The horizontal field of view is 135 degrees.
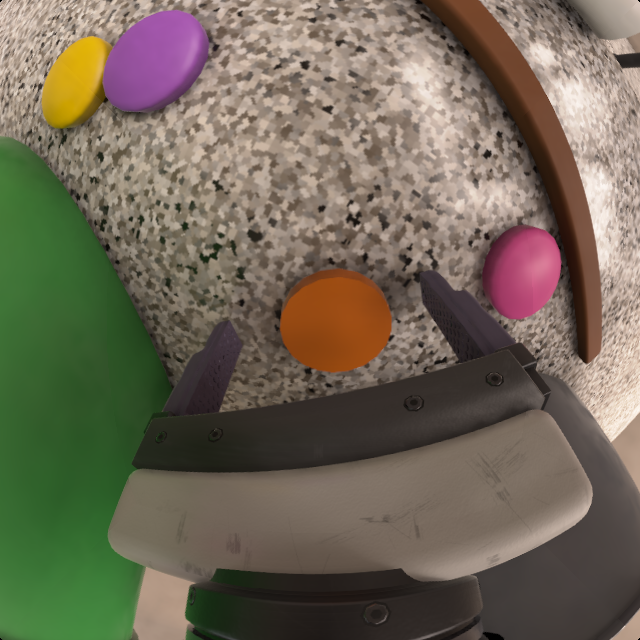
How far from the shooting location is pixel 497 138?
107 millimetres

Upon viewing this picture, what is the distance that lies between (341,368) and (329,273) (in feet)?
0.201

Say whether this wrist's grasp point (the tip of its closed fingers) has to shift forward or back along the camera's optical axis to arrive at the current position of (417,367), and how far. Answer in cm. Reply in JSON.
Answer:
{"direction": "forward", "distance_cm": 3.7}

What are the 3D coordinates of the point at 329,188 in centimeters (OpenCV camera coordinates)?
(0.5, -6.7, 12.8)

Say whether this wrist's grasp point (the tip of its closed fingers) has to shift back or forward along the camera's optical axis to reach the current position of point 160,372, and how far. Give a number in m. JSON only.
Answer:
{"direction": "forward", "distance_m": 0.026}

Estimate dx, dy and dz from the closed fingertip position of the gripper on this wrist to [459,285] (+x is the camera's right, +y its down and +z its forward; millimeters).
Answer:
(85, -17, 3)

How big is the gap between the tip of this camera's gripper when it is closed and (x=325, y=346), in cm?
2.2

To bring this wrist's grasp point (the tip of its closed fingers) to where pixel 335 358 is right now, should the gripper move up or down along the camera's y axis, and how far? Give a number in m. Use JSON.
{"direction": "down", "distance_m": 0.028}

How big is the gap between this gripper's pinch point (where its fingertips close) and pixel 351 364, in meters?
0.039

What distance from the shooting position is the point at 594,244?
0.116 metres

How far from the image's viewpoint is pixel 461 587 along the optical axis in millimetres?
24

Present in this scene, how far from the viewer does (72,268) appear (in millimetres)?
107

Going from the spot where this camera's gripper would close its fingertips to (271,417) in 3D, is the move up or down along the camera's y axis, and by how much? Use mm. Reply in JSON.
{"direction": "down", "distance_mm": 30}

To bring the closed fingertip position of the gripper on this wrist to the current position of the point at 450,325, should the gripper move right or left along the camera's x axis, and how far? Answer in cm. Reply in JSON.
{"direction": "right", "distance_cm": 5.2}

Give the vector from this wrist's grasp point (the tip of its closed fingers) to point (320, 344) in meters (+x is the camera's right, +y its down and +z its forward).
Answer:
(-0.003, 0.019, 0.006)

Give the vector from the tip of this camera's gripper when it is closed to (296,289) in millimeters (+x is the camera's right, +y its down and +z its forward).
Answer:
(-16, -11, -8)

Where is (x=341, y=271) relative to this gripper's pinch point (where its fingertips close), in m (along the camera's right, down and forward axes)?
(0.009, -0.021, -0.010)

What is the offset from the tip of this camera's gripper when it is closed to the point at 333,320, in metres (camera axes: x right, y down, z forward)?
(0.005, 0.005, -0.003)

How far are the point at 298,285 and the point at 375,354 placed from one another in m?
0.062

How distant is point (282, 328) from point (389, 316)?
0.199 feet
